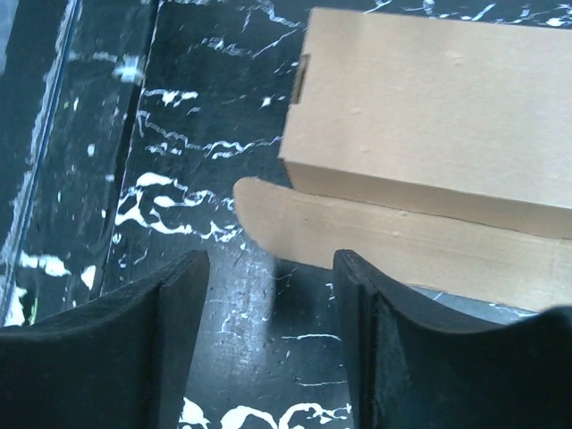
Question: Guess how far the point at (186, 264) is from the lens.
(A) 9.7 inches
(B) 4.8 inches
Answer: B

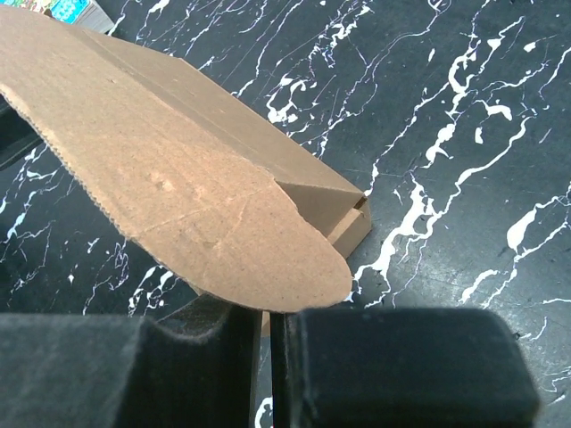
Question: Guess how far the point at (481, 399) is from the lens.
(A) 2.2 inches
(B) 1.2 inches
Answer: B

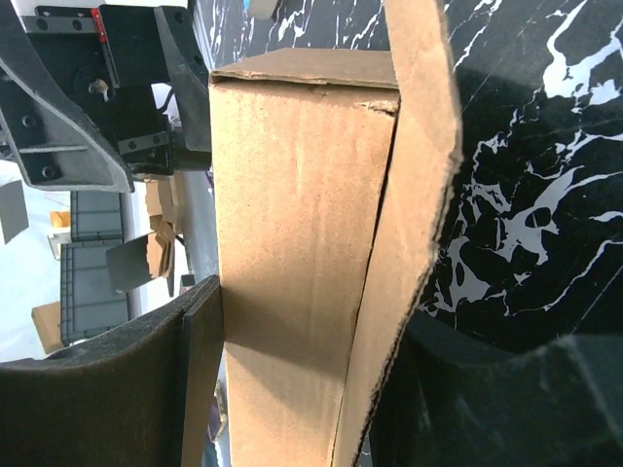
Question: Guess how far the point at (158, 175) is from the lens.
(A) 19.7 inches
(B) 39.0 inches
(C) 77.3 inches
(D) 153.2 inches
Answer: A

